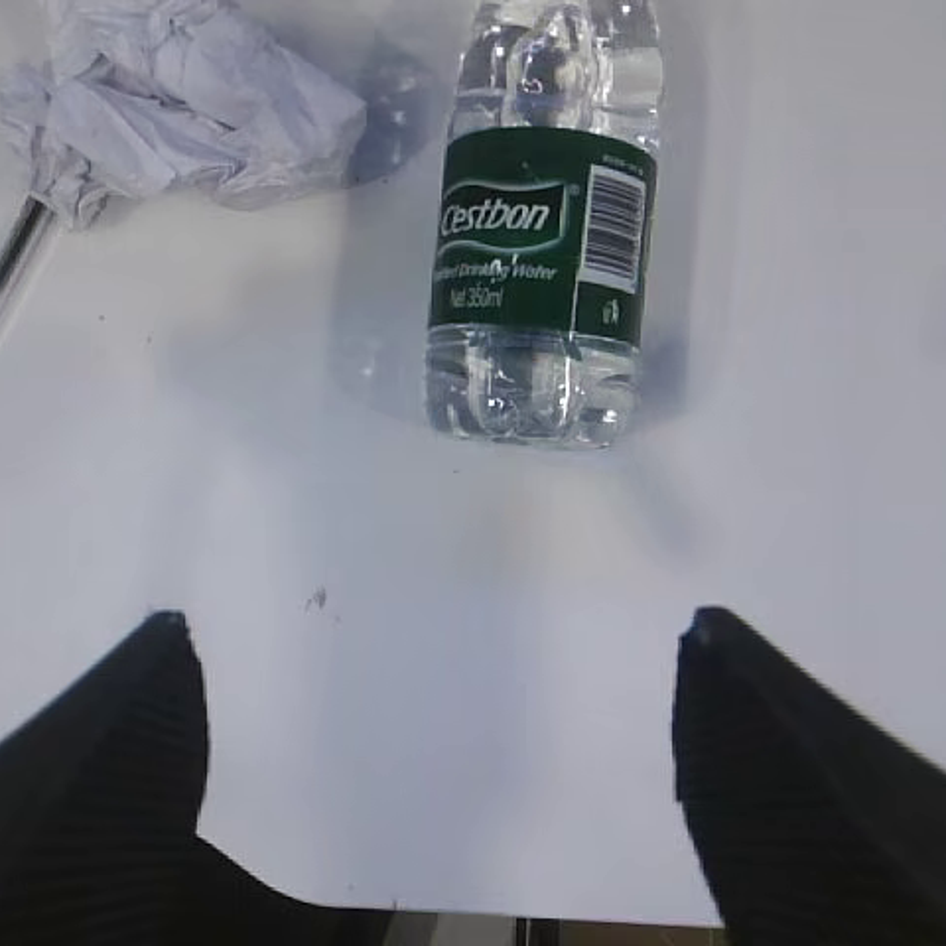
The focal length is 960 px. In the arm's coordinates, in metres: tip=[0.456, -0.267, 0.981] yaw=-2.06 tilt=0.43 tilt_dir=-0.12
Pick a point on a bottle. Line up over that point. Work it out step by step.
Bottle: at (548, 182)
Going straight down, the gripper lands at: (518, 495)
Offset right in the picture ≈ 0.011 m
Offset up in the picture ≈ 0.088 m
Picture right, in the arm's axes = (cos(yaw), sin(yaw)) = (cos(-2.06), sin(-2.06)) = (-0.470, -0.883)
Picture up, in the arm's axes = (-sin(yaw), cos(yaw)) = (0.883, -0.470)
Move = offset right · picture right + offset up · picture up = 0.011 · (-0.470, -0.883) + 0.088 · (0.883, -0.470) = (0.073, -0.051) m
Goal = tip + move = (0.456, -0.267) + (0.073, -0.051) = (0.529, -0.318) m
Distance to move = √(0.073² + (-0.051)²) = 0.089 m
Lined up before the move (within 0.02 m)? 0.089 ≥ 0.02, so no
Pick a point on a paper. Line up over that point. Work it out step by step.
Paper: at (158, 97)
Going straight down, the gripper lands at: (518, 495)
Offset right in the picture ≈ -0.109 m
Offset up in the picture ≈ 0.123 m
Picture right, in the arm's axes = (cos(yaw), sin(yaw)) = (cos(-2.06), sin(-2.06)) = (-0.470, -0.883)
Picture up, in the arm's axes = (-sin(yaw), cos(yaw)) = (0.883, -0.470)
Move = offset right · picture right + offset up · picture up = -0.109 · (-0.470, -0.883) + 0.123 · (0.883, -0.470) = (0.160, 0.038) m
Goal = tip + move = (0.456, -0.267) + (0.160, 0.038) = (0.616, -0.229) m
Distance to move = √(0.160² + 0.038²) = 0.164 m
Lined up before the move (within 0.02 m)? 0.164 ≥ 0.02, so no
